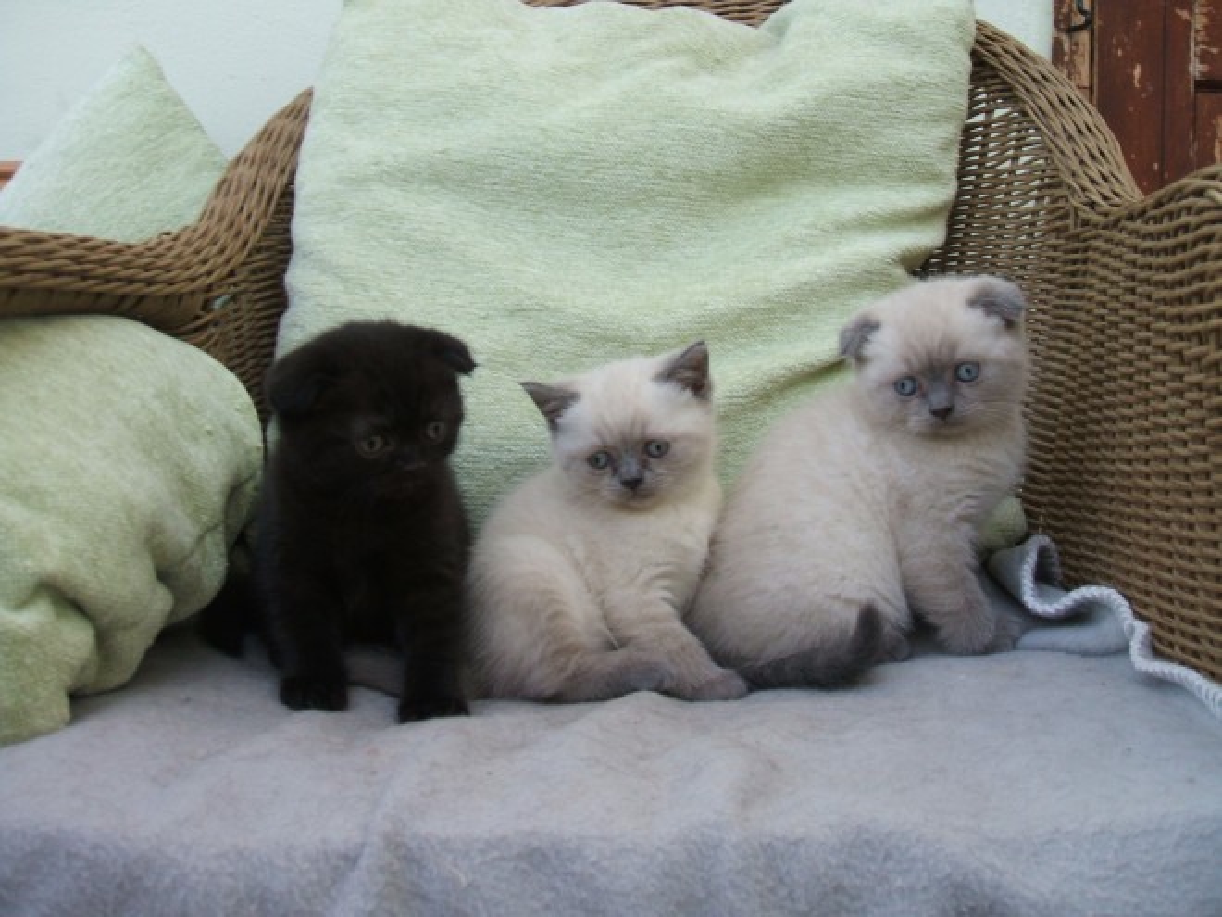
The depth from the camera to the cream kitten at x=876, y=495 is 69.1 centimeters.
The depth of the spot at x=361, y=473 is 63.0 centimeters.
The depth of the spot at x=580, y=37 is 79.3 centimeters.
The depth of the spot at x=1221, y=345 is 58.2 centimeters.
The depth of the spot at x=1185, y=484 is 60.5 centimeters.
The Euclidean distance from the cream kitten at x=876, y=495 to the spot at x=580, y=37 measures 28.4 centimeters.
